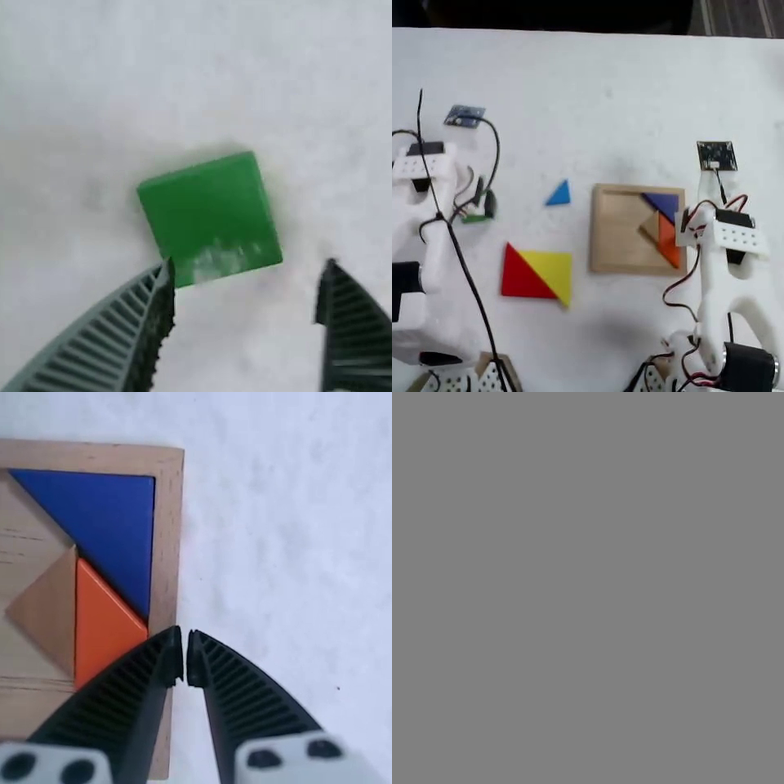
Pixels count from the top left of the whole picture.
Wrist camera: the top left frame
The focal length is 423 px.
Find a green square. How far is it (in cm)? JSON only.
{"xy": [210, 217], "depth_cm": 12.8}
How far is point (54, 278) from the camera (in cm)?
14.4
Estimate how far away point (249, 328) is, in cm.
15.0
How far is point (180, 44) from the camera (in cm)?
11.9
